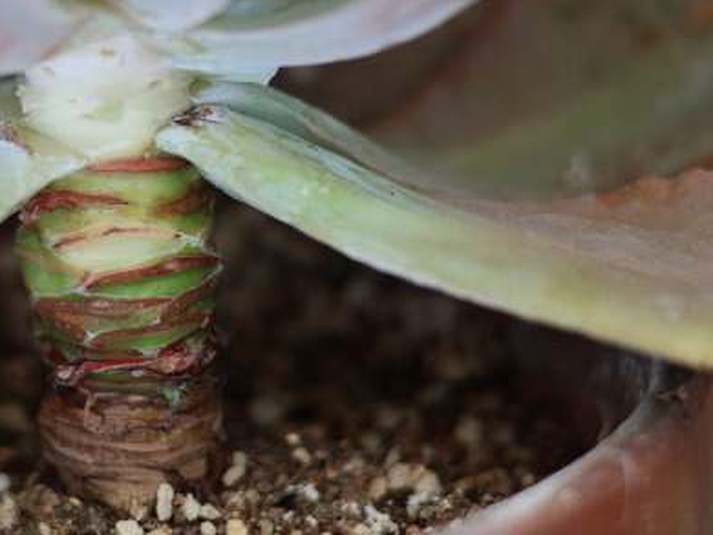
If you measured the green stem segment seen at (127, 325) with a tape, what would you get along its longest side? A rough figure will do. ~3 centimetres
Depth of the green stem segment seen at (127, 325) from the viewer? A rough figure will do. ~14 centimetres
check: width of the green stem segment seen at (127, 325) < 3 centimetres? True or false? True
